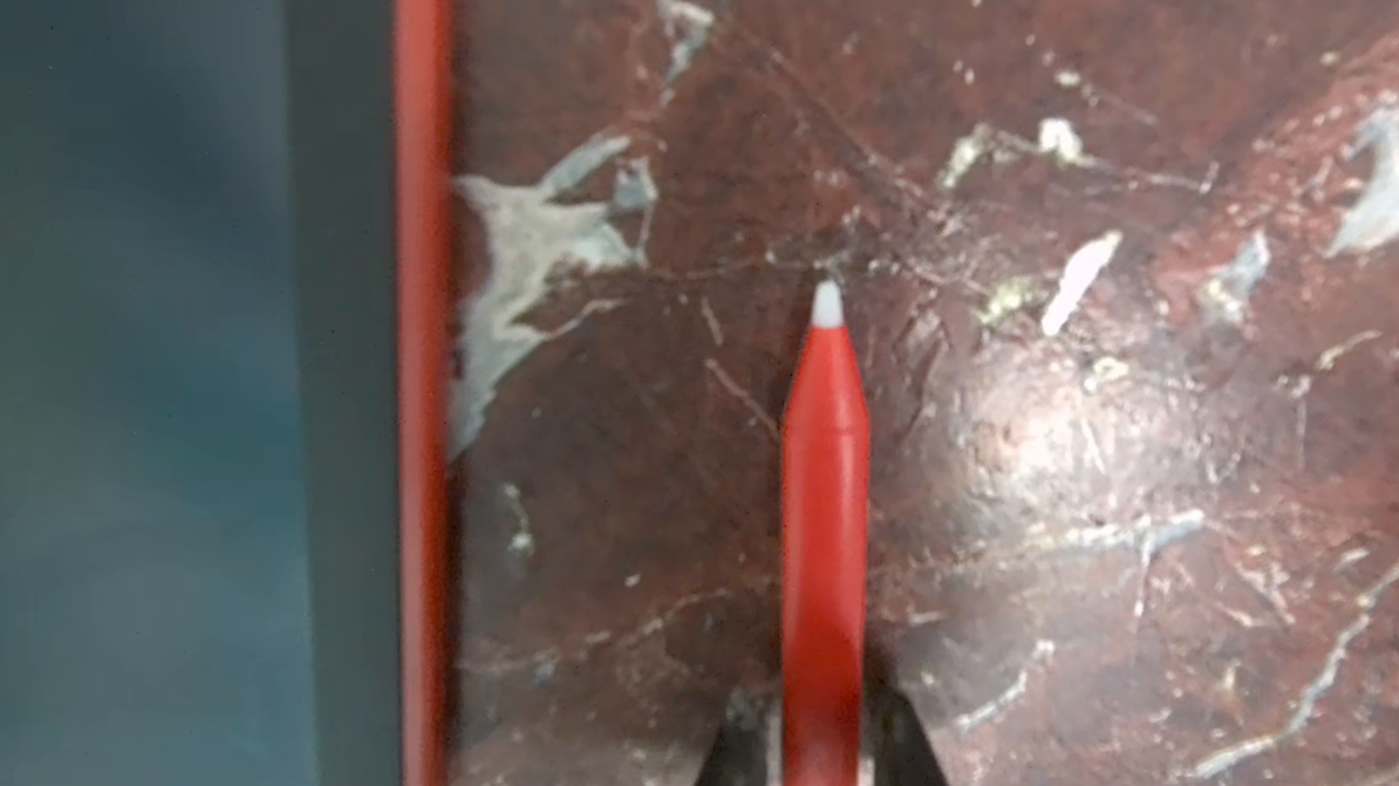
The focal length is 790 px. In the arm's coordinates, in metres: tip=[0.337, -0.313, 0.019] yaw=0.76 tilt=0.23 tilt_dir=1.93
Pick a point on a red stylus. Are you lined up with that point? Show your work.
Red stylus: at (824, 426)
Spot straight below the gripper: (818, 725)
Offset right in the image: about 0.000 m
Offset up in the image: about 0.038 m
Image right, in the arm's axes = (cos(yaw), sin(yaw)) = (cos(0.76), sin(0.76)) = (0.725, 0.689)
Image up, in the arm's axes = (-sin(yaw), cos(yaw)) = (-0.689, 0.725)
Move = offset right * image right + offset up * image up = 0.000 * (0.725, 0.689) + 0.038 * (-0.689, 0.725) = (-0.026, 0.028) m
Target = tip + move = (0.337, -0.313) + (-0.026, 0.028) = (0.311, -0.285) m
Distance to move = sqrt((-0.026)^2 + 0.028^2) = 0.038 m
Lined up (within 0.02 m)? 0.038 >= 0.02, so no
